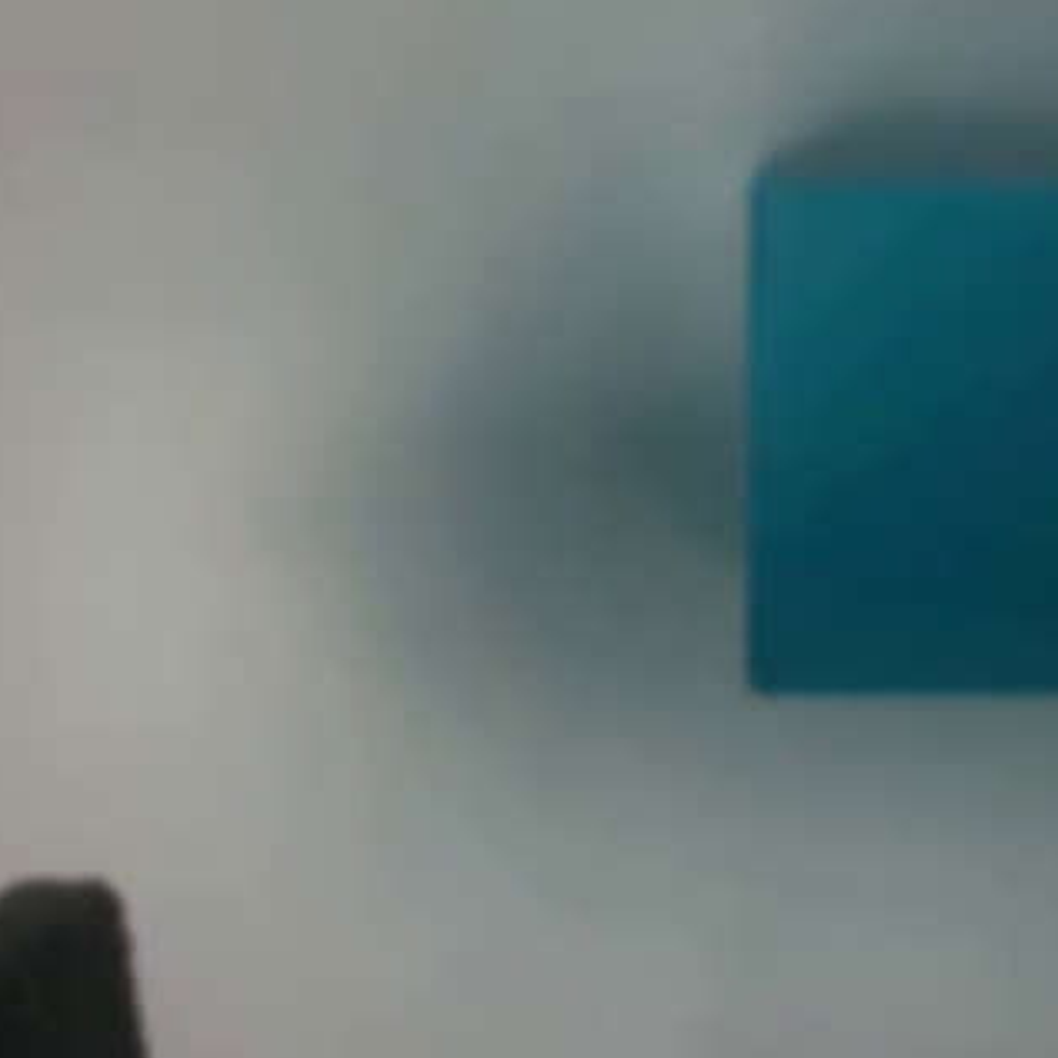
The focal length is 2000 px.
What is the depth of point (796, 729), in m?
0.20
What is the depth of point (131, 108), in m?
0.19
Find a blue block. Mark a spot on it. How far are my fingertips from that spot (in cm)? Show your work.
Where the fingertips would meet: at (848, 972), depth: about 12.0 cm
Blue block: at (996, 368), depth: about 15.5 cm
Forward = object depth - fingertip depth = 15.5 - 12.0 = 3.5 cm
Right of the fingertips: about 1.3 cm
Down from the fingertips: about -3.7 cm
Straight-line distance = sqrt(forward^2 + right^2 + down^2) = sqrt(3.5^2 + 1.3^2 + (-3.7)^2) = 5.3 cm
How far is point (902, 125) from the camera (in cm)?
19.4
